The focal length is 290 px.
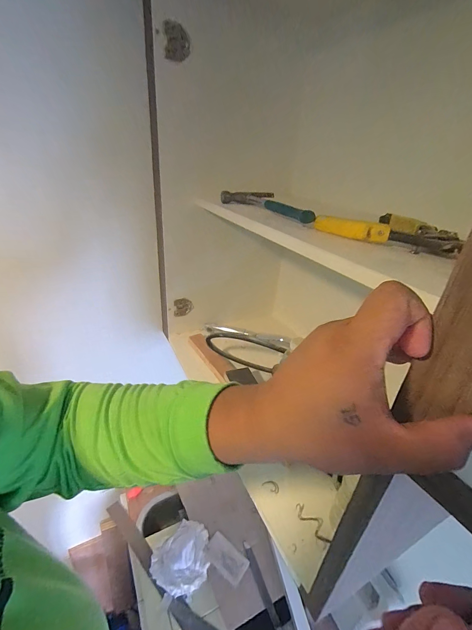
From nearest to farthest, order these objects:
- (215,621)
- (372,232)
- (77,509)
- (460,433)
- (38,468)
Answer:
(460,433), (38,468), (372,232), (215,621), (77,509)

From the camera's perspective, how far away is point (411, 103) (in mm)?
607

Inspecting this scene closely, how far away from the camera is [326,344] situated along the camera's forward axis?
172mm

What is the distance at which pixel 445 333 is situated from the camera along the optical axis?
15.9 cm

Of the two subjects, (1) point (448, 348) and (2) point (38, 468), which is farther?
(2) point (38, 468)

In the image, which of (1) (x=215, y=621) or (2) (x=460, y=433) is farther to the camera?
(1) (x=215, y=621)

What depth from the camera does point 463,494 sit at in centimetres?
16.8

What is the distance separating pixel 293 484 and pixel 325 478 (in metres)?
0.052

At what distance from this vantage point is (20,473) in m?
0.243

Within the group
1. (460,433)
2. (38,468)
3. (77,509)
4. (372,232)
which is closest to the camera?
(460,433)

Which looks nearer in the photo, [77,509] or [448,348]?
[448,348]

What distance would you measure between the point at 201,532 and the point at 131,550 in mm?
222

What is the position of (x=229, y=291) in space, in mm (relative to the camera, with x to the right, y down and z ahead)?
(-18, -66, 820)

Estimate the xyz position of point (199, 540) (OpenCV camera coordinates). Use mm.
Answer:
(-109, 683, 880)

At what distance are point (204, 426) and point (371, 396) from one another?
0.116 m

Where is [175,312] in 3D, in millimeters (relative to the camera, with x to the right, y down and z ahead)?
(-163, -7, 787)

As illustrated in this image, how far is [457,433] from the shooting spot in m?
0.146

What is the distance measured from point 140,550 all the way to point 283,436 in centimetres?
102.2

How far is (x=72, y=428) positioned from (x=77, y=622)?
169 mm

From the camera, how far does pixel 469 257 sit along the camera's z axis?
0.473ft

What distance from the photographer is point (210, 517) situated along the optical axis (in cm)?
98.4

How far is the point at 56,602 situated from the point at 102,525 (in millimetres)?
1063

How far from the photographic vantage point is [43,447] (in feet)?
0.839
